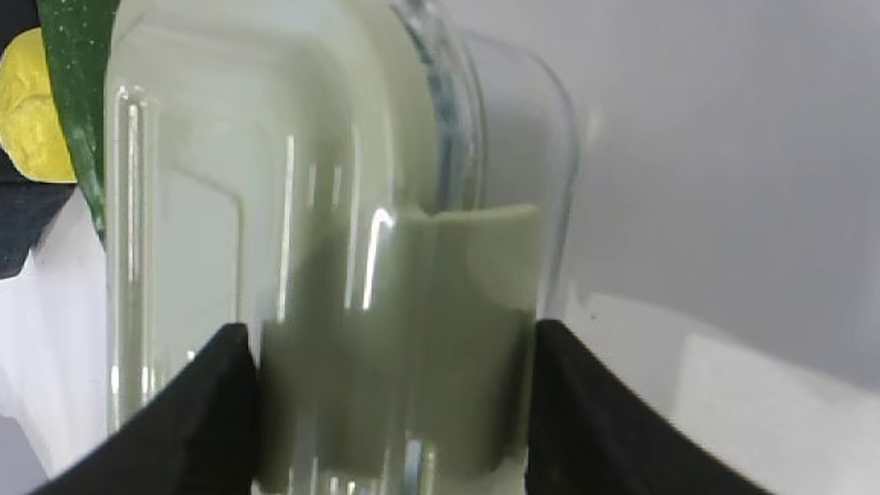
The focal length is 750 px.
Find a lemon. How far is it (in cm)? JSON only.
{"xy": [35, 107], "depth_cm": 26.7}
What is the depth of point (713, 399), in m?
0.124
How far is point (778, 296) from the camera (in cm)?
11.4
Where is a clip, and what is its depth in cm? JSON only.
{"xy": [401, 337], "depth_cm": 9.1}
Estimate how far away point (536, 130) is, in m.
0.139
